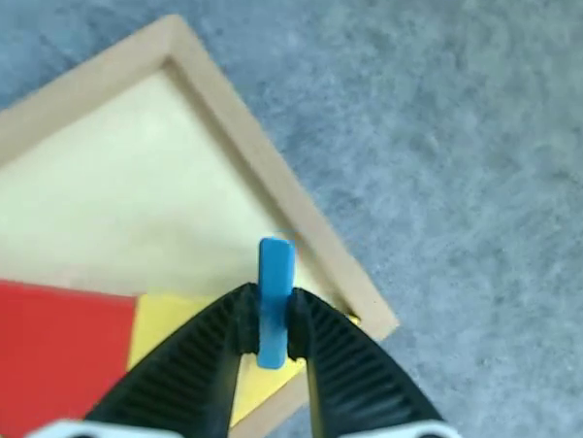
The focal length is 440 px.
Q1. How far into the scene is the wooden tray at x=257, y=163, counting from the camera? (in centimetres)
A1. Around 13.8 centimetres.

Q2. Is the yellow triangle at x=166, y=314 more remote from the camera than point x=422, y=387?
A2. No.

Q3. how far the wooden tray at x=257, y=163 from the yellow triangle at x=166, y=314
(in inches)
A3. Around 2.1 inches.

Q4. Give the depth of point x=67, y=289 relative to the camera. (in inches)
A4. Around 5.0 inches.

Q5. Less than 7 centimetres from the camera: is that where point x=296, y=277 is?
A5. No.

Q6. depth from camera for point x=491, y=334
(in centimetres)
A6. Around 16.6 centimetres.

